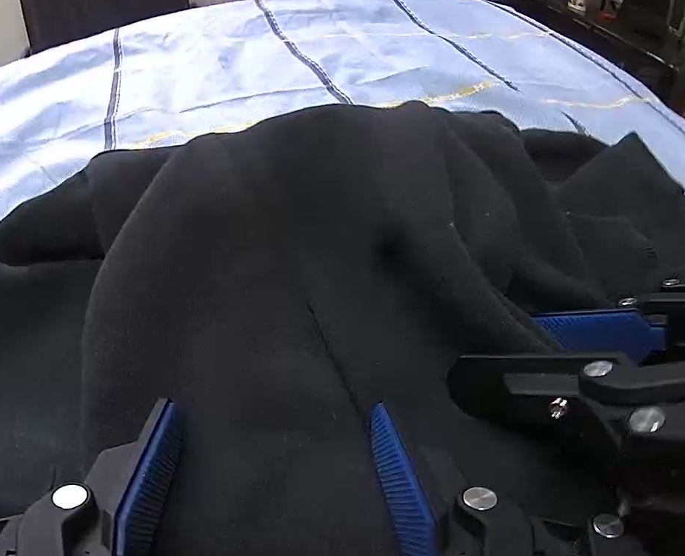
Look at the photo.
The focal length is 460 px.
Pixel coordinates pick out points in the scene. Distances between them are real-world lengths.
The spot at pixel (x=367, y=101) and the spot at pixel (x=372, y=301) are 0.21 m apart.
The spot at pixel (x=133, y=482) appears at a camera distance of 0.08 m.
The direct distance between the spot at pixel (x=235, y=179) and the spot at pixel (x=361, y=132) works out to 0.05 m.
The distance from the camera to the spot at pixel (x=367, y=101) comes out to 0.30 m.
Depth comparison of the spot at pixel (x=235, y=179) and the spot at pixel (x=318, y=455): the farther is the spot at pixel (x=235, y=179).
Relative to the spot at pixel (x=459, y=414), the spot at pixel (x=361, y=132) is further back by 0.03 m.
